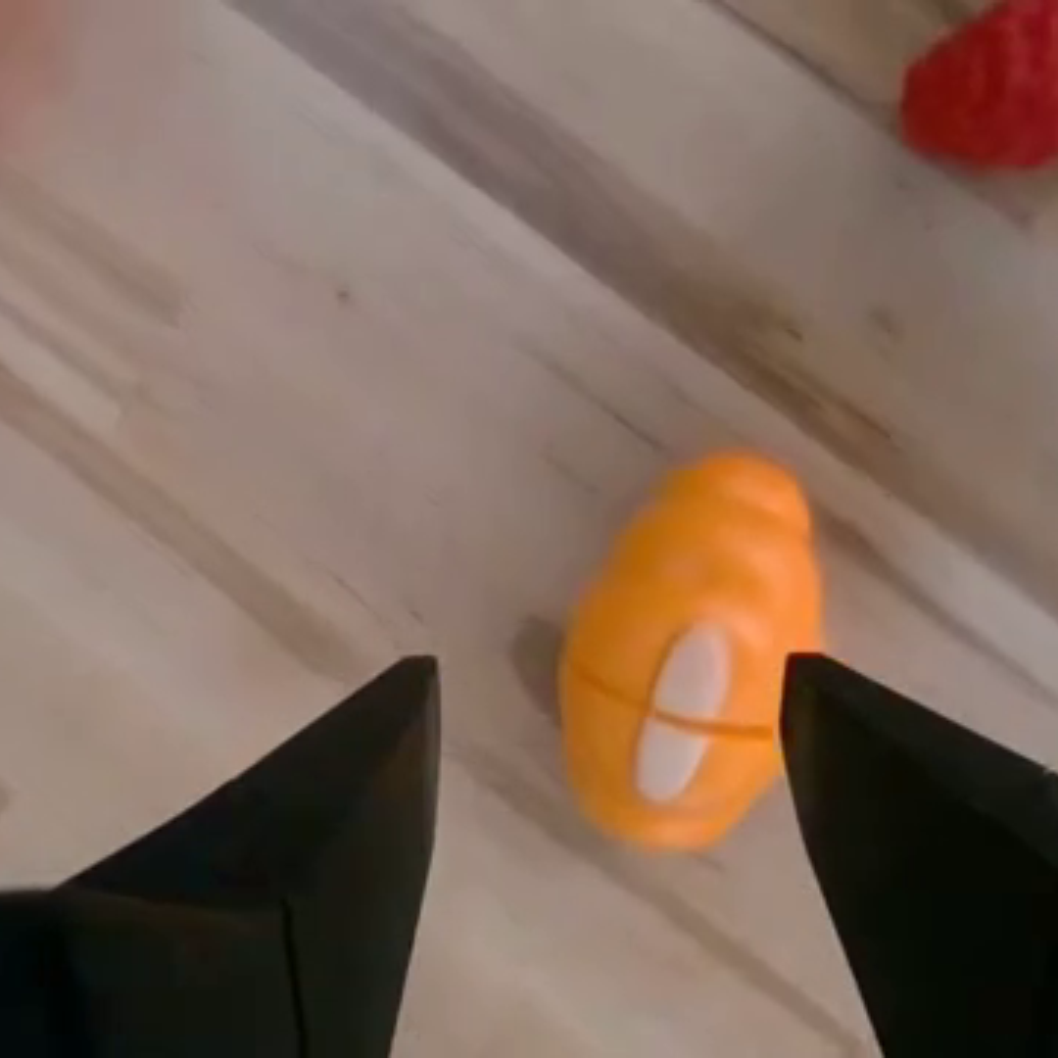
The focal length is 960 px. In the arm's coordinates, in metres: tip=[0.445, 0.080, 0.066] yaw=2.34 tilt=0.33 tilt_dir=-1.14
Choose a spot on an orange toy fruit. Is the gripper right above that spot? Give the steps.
Orange toy fruit: pixel (700, 606)
Spot straight below the gripper: (684, 589)
Error right in the picture: about 0.003 m
Error up in the picture: about -0.003 m
Picture right, in the arm's axes = (cos(yaw), sin(yaw)) = (cos(2.34), sin(2.34)) = (-0.696, 0.718)
Picture up, in the arm's axes = (-sin(yaw), cos(yaw)) = (-0.718, -0.696)
Move = error right * picture right + error up * picture up = 0.003 * (-0.696, 0.718) + (-0.003) * (-0.718, -0.696) = (0.000, 0.004) m
Goal = tip + move = (0.445, 0.080) + (0.000, 0.004) = (0.445, 0.084) m
Length of the move = sqrt(0.000^2 + 0.004^2) = 0.004 m
Lined up (within 0.02 m)? 0.004 < 0.02, so yes
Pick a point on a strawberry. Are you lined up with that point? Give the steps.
Strawberry: pixel (1006, 86)
Spot straight below the gripper: (684, 589)
Error right in the picture: about 0.038 m
Error up in the picture: about 0.071 m
Picture right, in the arm's axes = (cos(yaw), sin(yaw)) = (cos(2.34), sin(2.34)) = (-0.696, 0.718)
Picture up, in the arm's axes = (-sin(yaw), cos(yaw)) = (-0.718, -0.696)
Move = error right * picture right + error up * picture up = 0.038 * (-0.696, 0.718) + 0.071 * (-0.718, -0.696) = (-0.077, -0.022) m
Goal = tip + move = (0.445, 0.080) + (-0.077, -0.022) = (0.368, 0.058) m
Length of the move = sqrt((-0.077)^2 + (-0.022)^2) = 0.080 m
Lined up (within 0.02 m)? 0.080 >= 0.02, so no
